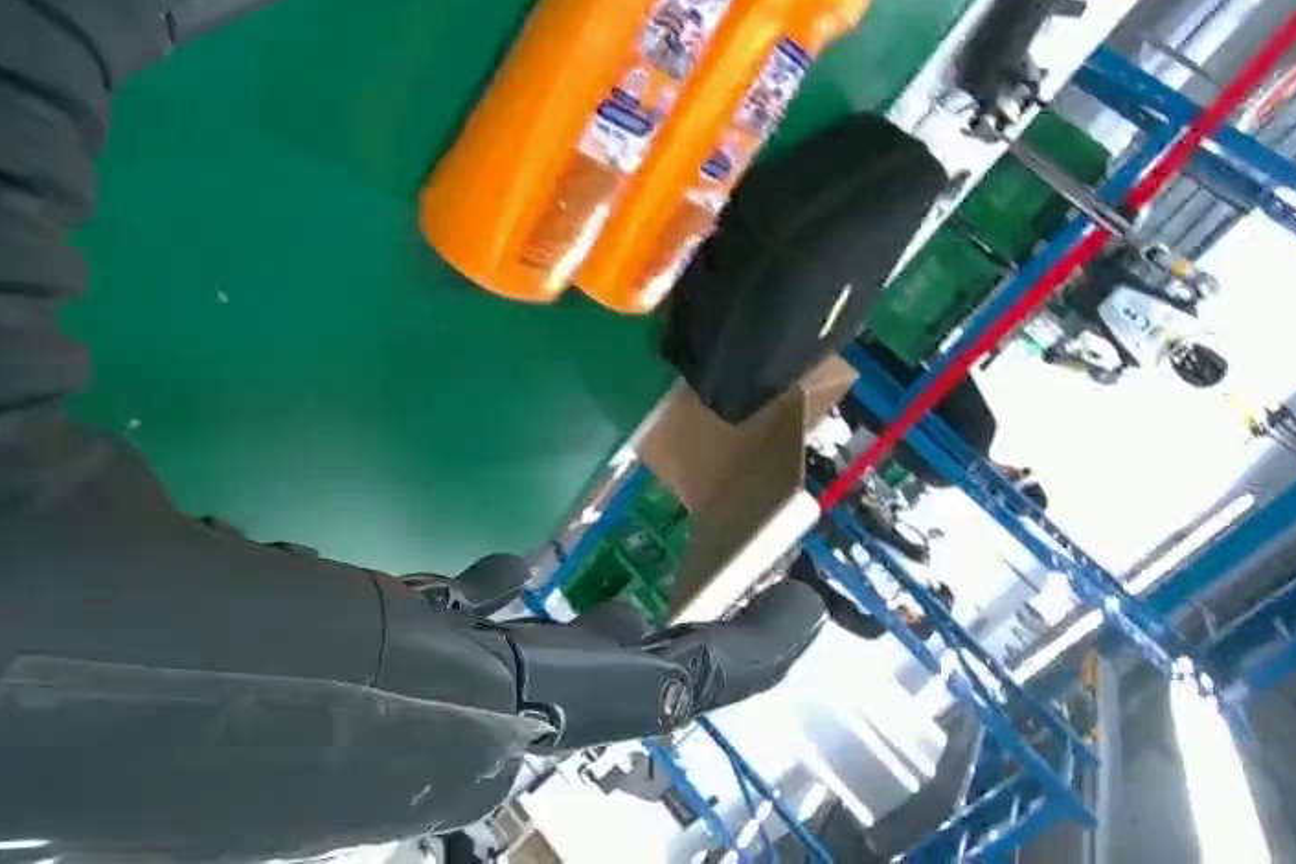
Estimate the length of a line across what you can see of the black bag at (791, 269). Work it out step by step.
True size ~ 29.5 cm
Endpoints: (707, 403), (886, 120)
Size in the image = sqrt((886 - 707)**2 + (403 - 120)**2) = 335 px
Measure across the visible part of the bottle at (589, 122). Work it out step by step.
True size ~ 7.8 cm
Endpoints: (501, 68), (645, 157)
Size in the image = sqrt((645 - 501)**2 + (157 - 68)**2) = 169 px
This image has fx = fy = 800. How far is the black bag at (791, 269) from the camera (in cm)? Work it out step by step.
Distance from the camera = focal length * true size / size in the image = 800 * 29.5 / 335 = 70.4 cm
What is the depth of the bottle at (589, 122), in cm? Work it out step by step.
Distance from the camera = focal length * true size / size in the image = 800 * 7.8 / 169 = 36.9 cm
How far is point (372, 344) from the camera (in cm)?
46.9
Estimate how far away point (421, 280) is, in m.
0.46
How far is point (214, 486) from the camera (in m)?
0.46
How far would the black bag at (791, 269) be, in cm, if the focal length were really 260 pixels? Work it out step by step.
Distance from the camera = focal length * true size / size in the image = 260 * 29.5 / 335 = 22.9 cm
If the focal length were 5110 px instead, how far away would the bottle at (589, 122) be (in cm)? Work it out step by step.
Distance from the camera = focal length * true size / size in the image = 5110 * 7.8 / 169 = 235.8 cm
